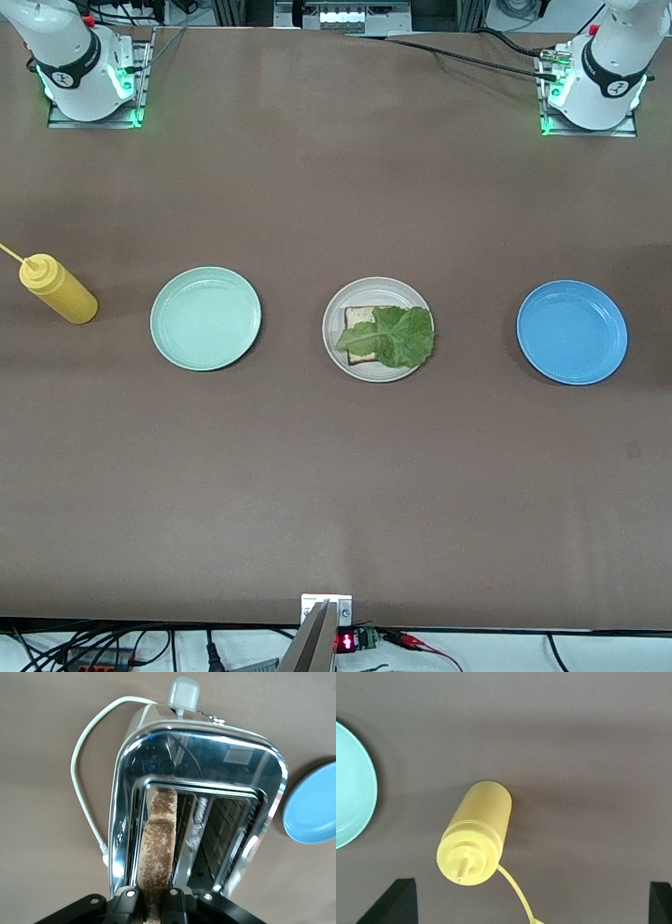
Query: Exercise: find the lateral displacement from the fingertips to the yellow squeeze bottle @ column 475, row 832. A rough figure will do.
Result: 3 in to the left
Query: Report the distance the yellow squeeze bottle @ column 475, row 832 lies ahead of the fingertips along the gripper's heading. A rough figure will do.
Result: 9 in
